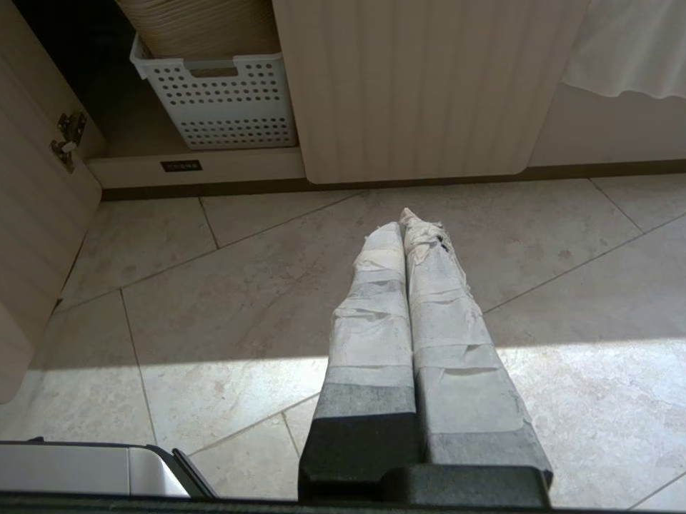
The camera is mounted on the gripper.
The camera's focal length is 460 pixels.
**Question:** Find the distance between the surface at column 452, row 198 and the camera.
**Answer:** 0.908 meters.

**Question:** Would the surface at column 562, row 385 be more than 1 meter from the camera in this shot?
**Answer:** No.

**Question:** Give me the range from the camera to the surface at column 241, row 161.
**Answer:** 0.868 meters.

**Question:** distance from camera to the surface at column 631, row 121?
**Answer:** 0.775 meters.

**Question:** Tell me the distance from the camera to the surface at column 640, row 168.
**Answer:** 0.887 meters.

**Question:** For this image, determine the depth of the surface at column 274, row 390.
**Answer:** 0.730 meters.

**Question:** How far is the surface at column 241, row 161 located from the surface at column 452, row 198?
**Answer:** 0.412 meters.

